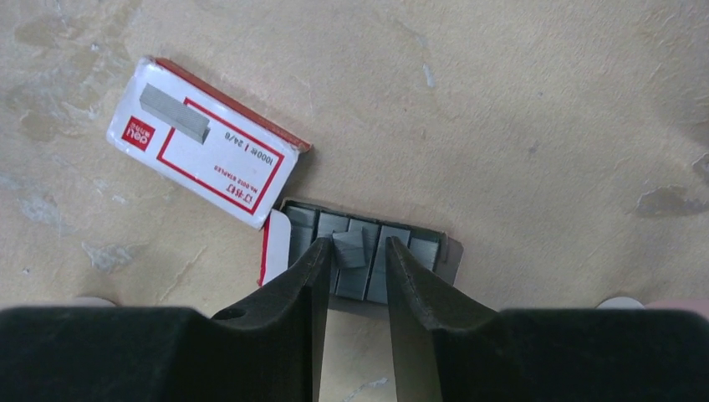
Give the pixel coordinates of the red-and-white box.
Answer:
(204, 155)

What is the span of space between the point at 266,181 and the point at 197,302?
72mm

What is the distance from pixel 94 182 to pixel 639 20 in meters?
0.234

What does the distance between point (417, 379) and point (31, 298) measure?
19.3 cm

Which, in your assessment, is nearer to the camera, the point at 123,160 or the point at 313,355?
the point at 313,355

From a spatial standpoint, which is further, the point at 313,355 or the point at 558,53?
the point at 558,53

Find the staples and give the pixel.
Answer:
(415, 250)

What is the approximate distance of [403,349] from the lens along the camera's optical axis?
8.4cm

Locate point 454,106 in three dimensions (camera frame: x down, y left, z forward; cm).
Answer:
(-4.1, -3.8, 14.8)

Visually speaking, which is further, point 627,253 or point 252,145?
point 627,253

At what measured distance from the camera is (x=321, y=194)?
156 millimetres

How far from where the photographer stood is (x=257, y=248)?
0.529ft

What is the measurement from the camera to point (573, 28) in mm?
141

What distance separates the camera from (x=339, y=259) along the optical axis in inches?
5.87

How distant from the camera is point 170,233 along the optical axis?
16.0 cm

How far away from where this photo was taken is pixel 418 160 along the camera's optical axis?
0.152m

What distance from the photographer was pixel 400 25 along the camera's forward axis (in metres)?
0.142

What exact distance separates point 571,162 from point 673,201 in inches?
1.91

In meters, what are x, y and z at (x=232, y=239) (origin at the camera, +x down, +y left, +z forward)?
(0.014, 0.057, 0.160)
